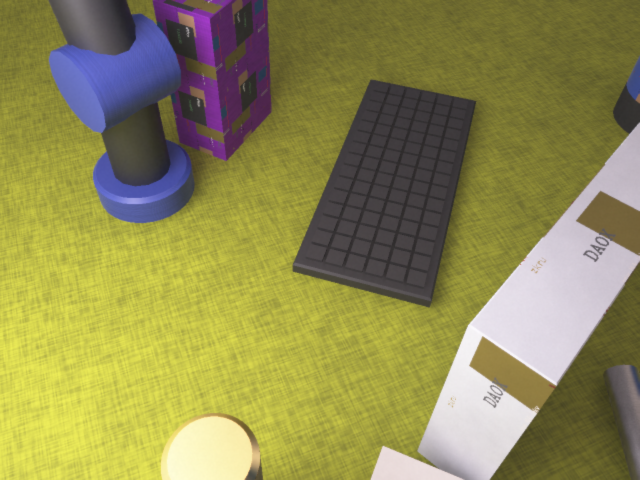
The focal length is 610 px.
Q1. Is the keyboard located at x=390, y=194 nearer than 38 centimetres to the camera or not? True or false?
A1. False

Q2. Say the depth of the spot at x=439, y=53. Report lengths in centimeters. Just the number.
A2. 81.2

Q3. which one is more distant the spot at x=43, y=371 or the spot at x=407, y=240
A3. spot at x=407, y=240

Q4. Is the spot at x=476, y=422 or the spot at x=585, y=349 the nearer one?
A4. spot at x=476, y=422

Q5. So how far is the spot at x=476, y=422 from the keyboard located at x=390, y=194 (centimeters)? Just the number.
A5. 28.6

Q6. Give me the depth of the spot at x=423, y=407. Report lengths in centimeters. Just the number.
A6. 49.1

Q7. Along the viewing direction, how far away is the spot at x=151, y=312 (centimeters)? Just the number.
A7. 54.1

